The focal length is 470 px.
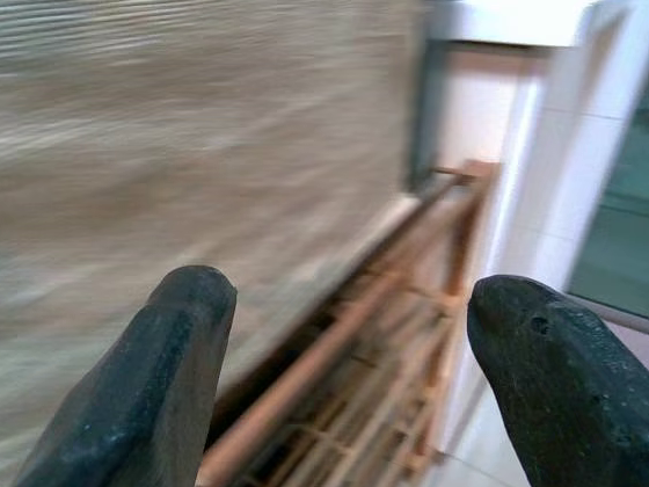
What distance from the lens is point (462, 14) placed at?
0.487m

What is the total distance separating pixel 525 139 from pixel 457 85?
9.9 centimetres

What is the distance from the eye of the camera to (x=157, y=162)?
166mm

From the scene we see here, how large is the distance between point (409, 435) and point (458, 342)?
0.156 metres

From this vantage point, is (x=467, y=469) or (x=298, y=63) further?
(x=467, y=469)

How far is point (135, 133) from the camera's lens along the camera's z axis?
155 mm

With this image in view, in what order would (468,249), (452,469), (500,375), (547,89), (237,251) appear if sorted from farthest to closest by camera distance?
1. (452,469)
2. (468,249)
3. (547,89)
4. (237,251)
5. (500,375)

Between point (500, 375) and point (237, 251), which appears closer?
point (500, 375)

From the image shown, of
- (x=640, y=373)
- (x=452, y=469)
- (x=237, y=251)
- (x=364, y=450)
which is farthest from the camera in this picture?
(x=452, y=469)

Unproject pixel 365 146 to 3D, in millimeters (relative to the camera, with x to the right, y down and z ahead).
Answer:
(26, -62, 302)

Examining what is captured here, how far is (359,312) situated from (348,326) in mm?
17

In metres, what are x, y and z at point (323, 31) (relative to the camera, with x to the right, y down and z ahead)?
(0.000, -0.103, 0.228)

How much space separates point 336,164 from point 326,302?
99mm

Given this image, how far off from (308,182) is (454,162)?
0.367 metres

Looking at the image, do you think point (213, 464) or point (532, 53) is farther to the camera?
point (532, 53)

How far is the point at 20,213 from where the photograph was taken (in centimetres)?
13.3

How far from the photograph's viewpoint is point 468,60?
1.692 feet

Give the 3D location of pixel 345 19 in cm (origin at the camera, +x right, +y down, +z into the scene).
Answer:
(1.1, -11.5, 24.0)

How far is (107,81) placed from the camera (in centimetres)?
14.2

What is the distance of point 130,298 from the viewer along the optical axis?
0.172 meters

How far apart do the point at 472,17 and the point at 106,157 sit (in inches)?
17.75

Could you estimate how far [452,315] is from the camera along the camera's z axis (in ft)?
2.094

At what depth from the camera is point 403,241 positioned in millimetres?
410
